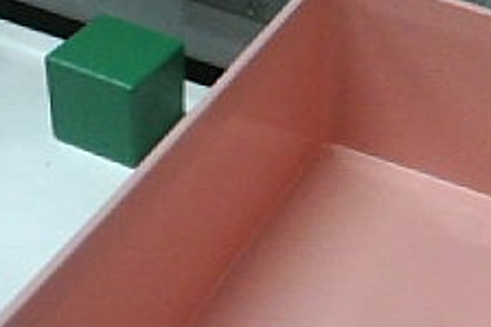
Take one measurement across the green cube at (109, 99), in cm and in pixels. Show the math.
Physical size ≈ 6.6 cm
Endpoints: (92, 153), (134, 26)
Size in pixels = √((134 − 92)² + (153 − 26)²) = 134 px
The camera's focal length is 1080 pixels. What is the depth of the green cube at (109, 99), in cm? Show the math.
Distance from the camera = focal length × physical size ÷ size in pixels = 1080 × 6.6 ÷ 134 = 53.2 cm
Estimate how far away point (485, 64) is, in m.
0.504
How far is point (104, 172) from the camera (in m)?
0.533
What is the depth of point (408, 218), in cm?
52.8
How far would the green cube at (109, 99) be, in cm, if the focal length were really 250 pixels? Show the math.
Distance from the camera = focal length × physical size ÷ size in pixels = 250 × 6.6 ÷ 134 = 12.3 cm
